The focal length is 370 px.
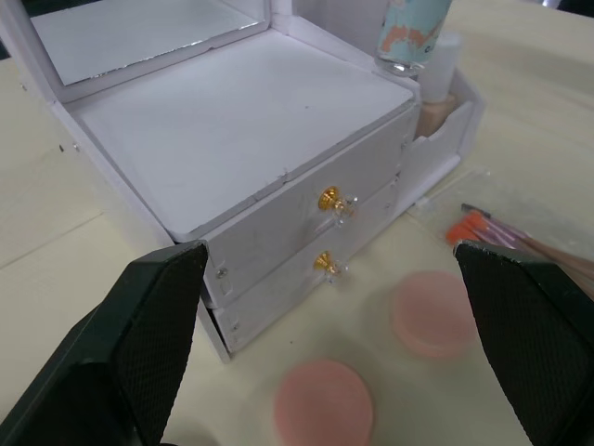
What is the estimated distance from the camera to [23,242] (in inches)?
11.59

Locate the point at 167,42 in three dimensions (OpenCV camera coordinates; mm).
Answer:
(-85, -118, 240)

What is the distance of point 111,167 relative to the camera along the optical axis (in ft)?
0.524

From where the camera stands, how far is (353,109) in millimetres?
196

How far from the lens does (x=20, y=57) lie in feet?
0.553

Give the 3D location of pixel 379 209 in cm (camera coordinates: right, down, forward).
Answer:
(5.8, -0.8, 25.4)

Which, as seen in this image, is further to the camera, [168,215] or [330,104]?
[330,104]

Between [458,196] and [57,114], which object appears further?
[458,196]

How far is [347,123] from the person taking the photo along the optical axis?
0.187 m

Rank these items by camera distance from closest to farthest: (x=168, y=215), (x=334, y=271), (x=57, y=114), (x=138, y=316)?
(x=138, y=316)
(x=168, y=215)
(x=57, y=114)
(x=334, y=271)

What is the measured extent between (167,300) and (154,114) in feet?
0.502

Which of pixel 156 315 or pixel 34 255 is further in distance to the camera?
pixel 34 255

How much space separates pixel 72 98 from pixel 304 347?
0.645ft

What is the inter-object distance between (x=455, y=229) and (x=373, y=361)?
0.412 feet

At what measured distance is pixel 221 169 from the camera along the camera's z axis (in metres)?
0.164

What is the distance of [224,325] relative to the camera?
189 mm

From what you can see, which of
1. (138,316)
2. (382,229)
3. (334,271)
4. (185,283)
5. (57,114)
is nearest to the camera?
(138,316)

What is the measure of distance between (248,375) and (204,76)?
18.3cm

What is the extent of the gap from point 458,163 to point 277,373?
0.799ft

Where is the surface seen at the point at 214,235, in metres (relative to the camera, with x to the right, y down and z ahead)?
(-0.032, 0.006, 0.145)

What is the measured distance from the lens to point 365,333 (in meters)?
0.233

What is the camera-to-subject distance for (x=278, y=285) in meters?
0.208

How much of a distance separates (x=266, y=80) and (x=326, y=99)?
42mm
